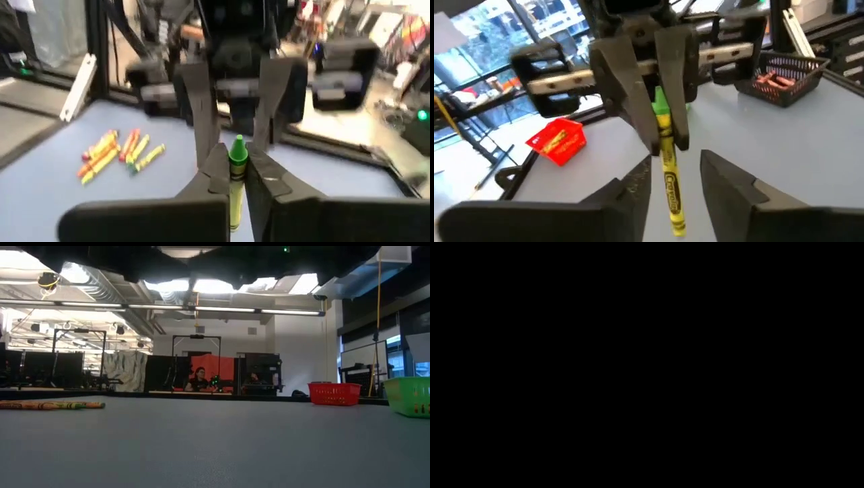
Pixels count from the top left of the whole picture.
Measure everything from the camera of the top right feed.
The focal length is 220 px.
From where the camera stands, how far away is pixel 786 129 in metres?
0.364

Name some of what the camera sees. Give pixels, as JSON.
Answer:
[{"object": "yellow-green crayon", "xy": [669, 178]}]

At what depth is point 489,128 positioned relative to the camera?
3.288 meters

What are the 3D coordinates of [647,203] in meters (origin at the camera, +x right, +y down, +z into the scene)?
(-0.002, 0.034, 0.091)

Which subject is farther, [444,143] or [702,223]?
[444,143]

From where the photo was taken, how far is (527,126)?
3.230m

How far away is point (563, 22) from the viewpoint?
2.926 m

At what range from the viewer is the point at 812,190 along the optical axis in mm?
271

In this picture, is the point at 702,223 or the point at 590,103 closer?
the point at 702,223

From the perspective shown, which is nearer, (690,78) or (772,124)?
(690,78)

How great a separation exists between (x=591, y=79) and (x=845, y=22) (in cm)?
69.4

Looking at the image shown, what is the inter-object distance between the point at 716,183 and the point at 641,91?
0.210 feet

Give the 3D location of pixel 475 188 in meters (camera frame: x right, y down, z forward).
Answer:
(-1.921, 0.709, 2.350)

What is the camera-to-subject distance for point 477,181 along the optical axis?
2438mm

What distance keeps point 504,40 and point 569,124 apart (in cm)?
312.3

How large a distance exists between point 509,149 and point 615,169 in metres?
2.901

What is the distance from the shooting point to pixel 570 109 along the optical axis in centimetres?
18.2

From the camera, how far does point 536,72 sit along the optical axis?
15.6 centimetres
